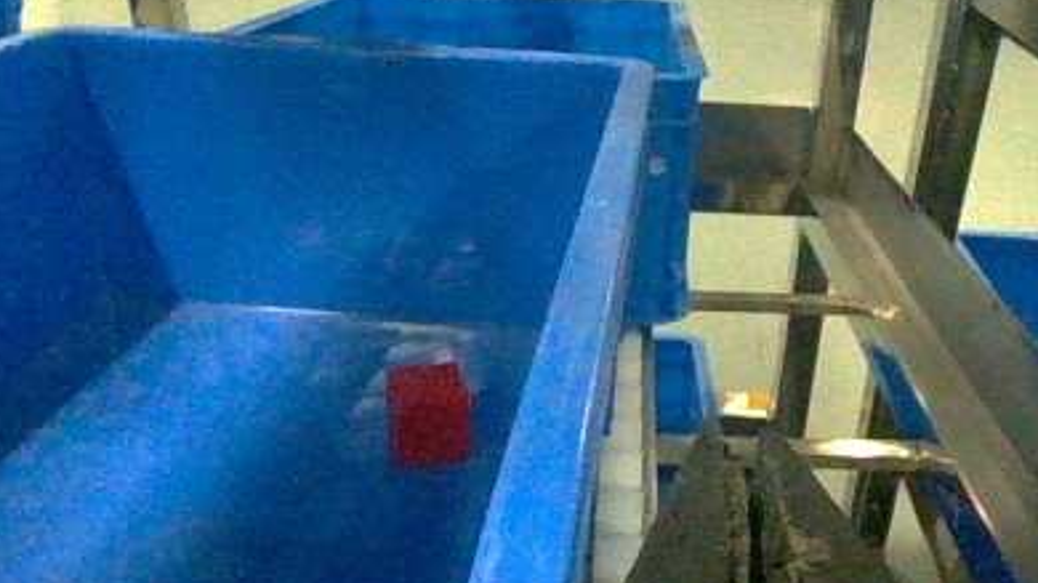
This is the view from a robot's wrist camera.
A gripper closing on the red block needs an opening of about 0.036 metres.
